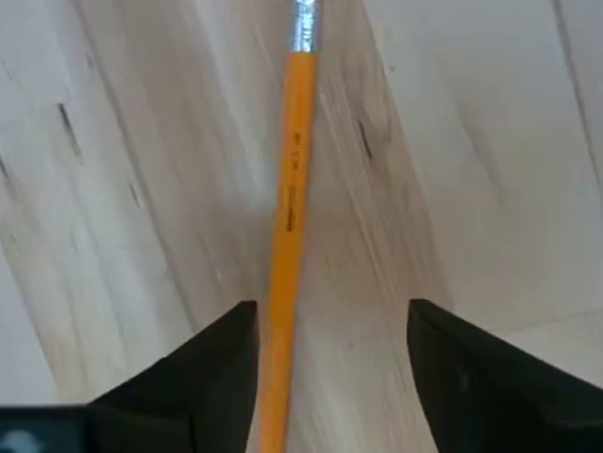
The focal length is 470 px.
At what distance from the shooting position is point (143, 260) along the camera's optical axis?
0.461 ft

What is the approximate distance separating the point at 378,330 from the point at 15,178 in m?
0.12

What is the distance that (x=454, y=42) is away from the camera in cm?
12.0

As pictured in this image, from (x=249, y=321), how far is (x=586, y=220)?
0.09 metres

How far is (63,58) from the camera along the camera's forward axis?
13.6cm

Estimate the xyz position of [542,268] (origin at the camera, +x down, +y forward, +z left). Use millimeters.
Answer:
(11, 124, -64)

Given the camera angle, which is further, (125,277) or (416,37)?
(125,277)

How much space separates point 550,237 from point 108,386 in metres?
0.14

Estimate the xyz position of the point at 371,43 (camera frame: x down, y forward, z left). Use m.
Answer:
(-0.048, 0.123, -0.018)

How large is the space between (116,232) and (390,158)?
8.4cm

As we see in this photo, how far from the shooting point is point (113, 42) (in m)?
0.13

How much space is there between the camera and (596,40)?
0.378ft

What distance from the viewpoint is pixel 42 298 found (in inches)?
5.81

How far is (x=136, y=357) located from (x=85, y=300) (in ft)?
0.08

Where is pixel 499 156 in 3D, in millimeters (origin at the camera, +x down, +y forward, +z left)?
(-18, 122, -51)

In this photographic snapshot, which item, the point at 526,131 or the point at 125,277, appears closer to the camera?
the point at 526,131

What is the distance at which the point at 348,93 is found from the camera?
0.13 m

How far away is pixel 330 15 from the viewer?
4.87 inches

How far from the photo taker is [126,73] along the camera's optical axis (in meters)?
0.13
